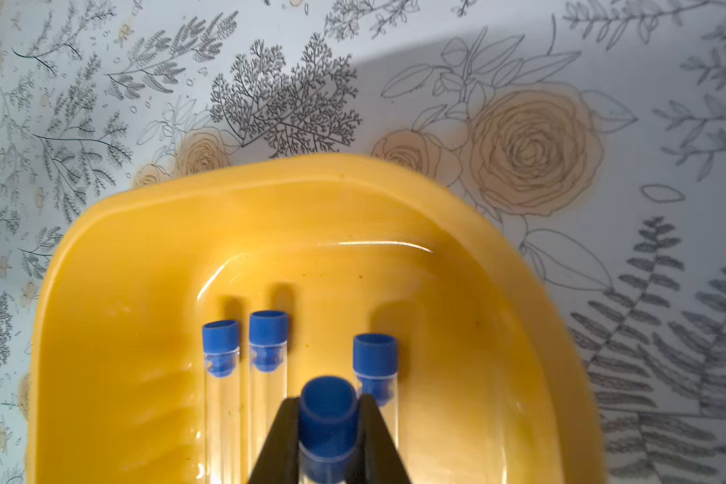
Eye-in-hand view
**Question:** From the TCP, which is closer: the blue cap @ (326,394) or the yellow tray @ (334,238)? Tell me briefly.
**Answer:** The closer one is the blue cap.

